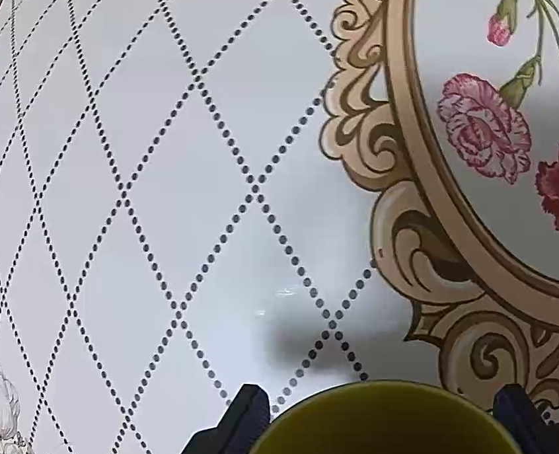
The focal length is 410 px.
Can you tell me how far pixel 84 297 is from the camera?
0.187 m

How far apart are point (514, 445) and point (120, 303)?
0.171m

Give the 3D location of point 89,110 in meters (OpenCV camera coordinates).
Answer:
(-0.107, -0.065, 0.199)

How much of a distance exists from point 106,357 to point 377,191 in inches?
5.85

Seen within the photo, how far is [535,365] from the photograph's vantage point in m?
0.130

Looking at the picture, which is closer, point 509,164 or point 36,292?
point 509,164

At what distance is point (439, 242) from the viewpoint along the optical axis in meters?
0.146

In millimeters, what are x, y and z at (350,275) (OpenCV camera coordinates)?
(27, 19, 154)

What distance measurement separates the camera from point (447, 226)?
0.146 m

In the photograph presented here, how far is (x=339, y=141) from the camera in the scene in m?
0.161

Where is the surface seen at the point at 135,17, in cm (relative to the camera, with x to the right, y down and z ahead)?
(-8.8, -11.9, 20.0)

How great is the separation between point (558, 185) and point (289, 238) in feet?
0.370

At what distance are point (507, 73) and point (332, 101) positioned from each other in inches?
3.03

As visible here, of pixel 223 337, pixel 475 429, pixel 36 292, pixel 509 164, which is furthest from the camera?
pixel 36 292

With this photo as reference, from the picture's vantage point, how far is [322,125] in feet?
0.536

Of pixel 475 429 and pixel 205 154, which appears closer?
pixel 475 429

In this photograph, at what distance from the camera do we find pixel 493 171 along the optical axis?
0.470ft

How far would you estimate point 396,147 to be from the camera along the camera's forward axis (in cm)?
15.4

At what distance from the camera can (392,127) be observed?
0.156 metres

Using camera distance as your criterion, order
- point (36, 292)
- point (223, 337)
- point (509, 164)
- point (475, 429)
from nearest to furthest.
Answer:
point (475, 429)
point (509, 164)
point (223, 337)
point (36, 292)

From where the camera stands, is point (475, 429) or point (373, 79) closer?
point (475, 429)

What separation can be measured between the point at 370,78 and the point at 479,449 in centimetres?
14.4

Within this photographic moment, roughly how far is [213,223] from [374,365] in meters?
0.088
